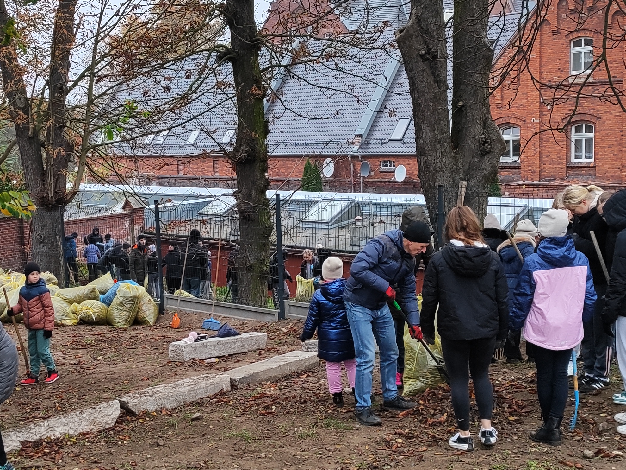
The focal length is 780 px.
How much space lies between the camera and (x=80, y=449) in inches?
226

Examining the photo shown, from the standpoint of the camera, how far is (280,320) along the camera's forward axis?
1094cm

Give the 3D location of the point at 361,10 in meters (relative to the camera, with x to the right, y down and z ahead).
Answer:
(0.65, -3.12, 11.01)

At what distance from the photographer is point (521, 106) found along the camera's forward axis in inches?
1157

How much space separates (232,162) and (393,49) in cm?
307

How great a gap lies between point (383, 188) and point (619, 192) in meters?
24.2

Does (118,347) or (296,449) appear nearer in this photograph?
(296,449)

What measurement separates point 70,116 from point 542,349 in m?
10.3

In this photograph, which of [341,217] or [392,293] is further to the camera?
[341,217]

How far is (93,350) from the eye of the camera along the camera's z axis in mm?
9638

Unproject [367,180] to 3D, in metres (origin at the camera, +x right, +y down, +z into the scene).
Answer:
(2.05, -2.14, 30.82)

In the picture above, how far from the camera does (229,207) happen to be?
1219 centimetres

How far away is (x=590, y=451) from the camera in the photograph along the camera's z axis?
17.4 feet

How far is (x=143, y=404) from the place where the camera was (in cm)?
660

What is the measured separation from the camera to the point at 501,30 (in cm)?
853

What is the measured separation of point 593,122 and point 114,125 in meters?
20.8

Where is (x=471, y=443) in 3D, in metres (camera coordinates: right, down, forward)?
(1.05, 1.40, 5.34)

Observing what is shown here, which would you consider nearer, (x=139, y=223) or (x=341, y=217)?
(x=341, y=217)

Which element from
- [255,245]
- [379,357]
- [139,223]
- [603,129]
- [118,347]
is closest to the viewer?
[379,357]

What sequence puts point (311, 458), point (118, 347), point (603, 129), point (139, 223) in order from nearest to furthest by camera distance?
point (311, 458)
point (118, 347)
point (139, 223)
point (603, 129)

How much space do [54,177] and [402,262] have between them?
31.1 ft

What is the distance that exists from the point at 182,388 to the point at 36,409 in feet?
4.61

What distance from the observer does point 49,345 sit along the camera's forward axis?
27.4 feet
